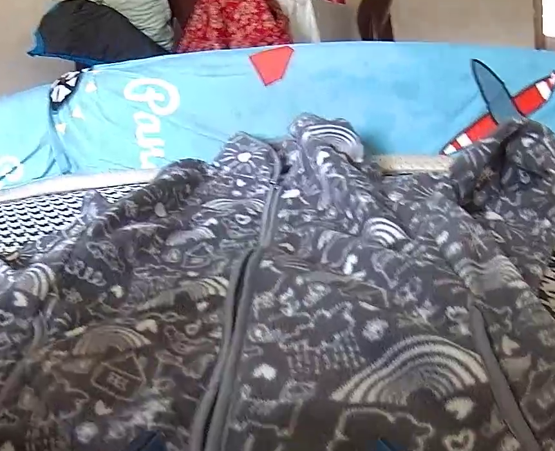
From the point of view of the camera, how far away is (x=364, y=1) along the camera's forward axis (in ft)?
6.528

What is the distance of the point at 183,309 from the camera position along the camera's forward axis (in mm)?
309

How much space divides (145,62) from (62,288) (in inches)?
17.99

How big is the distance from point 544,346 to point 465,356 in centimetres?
4.3

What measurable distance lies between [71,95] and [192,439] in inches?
25.27

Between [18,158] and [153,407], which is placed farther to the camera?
[18,158]

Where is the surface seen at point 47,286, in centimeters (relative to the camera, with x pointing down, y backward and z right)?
(3.8, -31.6, -16.5)

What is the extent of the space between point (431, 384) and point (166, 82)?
1.880ft

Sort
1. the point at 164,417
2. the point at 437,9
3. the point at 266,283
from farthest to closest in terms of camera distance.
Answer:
the point at 437,9, the point at 266,283, the point at 164,417

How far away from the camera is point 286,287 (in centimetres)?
29.4

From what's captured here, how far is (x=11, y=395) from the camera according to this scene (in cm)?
22.6

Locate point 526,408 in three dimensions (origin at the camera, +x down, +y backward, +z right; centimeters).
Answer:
(7.4, -17.9, 11.0)

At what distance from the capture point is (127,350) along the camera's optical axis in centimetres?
25.6

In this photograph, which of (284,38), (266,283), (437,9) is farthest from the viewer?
(437,9)

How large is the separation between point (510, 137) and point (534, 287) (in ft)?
0.520

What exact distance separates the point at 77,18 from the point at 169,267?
1560 millimetres

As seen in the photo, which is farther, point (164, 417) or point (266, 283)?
point (266, 283)

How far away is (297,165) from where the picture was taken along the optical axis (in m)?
0.552

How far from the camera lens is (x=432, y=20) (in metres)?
3.574

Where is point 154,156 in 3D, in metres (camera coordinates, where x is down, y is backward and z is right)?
(-0.102, -0.665, -0.172)

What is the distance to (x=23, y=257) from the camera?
1.506ft

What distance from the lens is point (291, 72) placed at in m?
0.617

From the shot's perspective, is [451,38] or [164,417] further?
[451,38]
